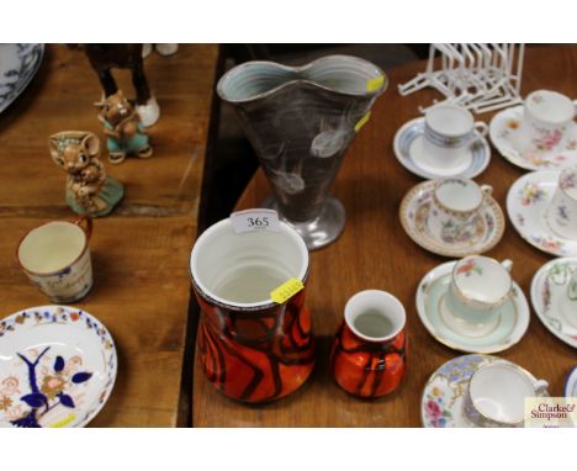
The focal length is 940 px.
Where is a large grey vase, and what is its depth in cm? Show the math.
Pixel: (303, 132)
Edge pixels: (301, 68), (311, 248)
Apparent size = √((311 − 301)² + (248 − 68)²) = 180 px
Real size ≈ 18.7 cm
Depth = focal length × real size / apparent size = 940 × 18.7 / 180 = 97.7 cm
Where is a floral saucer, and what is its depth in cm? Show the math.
Pixel: (451, 391)
Edge pixels: (423, 425), (482, 355)
Apparent size = √((482 − 423)² + (425 − 355)²) = 92 px
Real size ≈ 9.1 cm
Depth = focal length × real size / apparent size = 940 × 9.1 / 92 = 93.0 cm
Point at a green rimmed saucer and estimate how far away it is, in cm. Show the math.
Pixel: (462, 329)
Edge pixels: (416, 298), (523, 334)
Apparent size = √((523 − 416)² + (334 − 298)²) = 113 px
Real size ≈ 11.8 cm
Depth = focal length × real size / apparent size = 940 × 11.8 / 113 = 98.2 cm
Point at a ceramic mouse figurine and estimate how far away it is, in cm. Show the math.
Pixel: (85, 173)
Edge pixels: (63, 131), (105, 215)
Apparent size = √((105 − 63)² + (215 − 131)²) = 94 px
Real size ≈ 10.7 cm
Depth = focal length × real size / apparent size = 940 × 10.7 / 94 = 107.0 cm
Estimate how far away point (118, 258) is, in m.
1.068
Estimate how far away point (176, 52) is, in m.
1.339
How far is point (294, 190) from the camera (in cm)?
102.4
